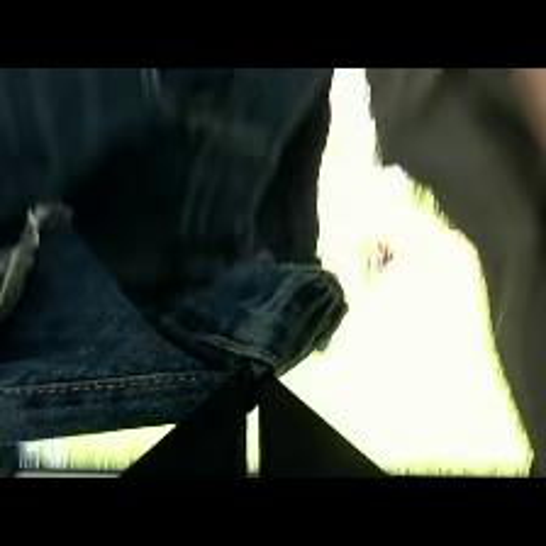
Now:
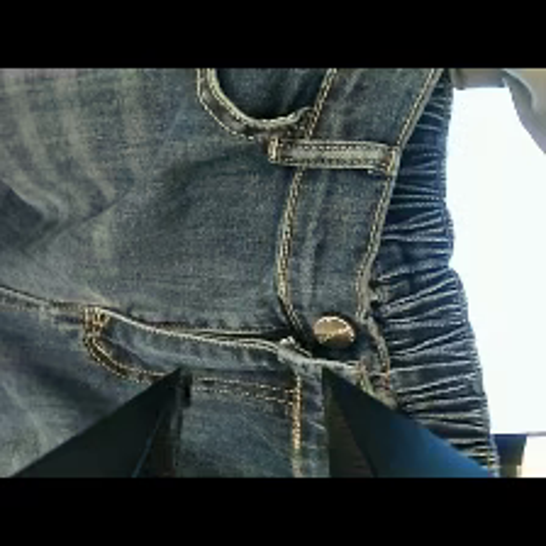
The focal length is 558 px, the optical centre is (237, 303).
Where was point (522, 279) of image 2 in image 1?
[401, 330]
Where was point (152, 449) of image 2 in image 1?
on the gripper
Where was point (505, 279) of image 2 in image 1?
[389, 329]
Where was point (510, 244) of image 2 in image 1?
[394, 304]
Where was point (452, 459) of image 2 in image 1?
on the gripper
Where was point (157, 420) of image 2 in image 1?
on the gripper
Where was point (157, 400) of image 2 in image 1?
on the gripper
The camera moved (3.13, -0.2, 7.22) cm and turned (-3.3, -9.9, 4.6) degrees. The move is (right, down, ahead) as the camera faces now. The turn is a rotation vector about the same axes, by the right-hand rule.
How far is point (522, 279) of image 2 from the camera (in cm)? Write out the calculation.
Same point in image 1: (401, 330)
Lens distortion: small
Corrected for the turn = (401, 330) rotated by (3.3, 9.9, -4.6) degrees = (513, 280)
Parallax in x = 513 - 522 = -9 px, too small to triangulate
Estimated depth ~ 27.1 cm
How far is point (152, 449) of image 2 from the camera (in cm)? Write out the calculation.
Same point in image 1: it moves with the camera, so can't triangulate
Estimated depth ~ 12.7 cm
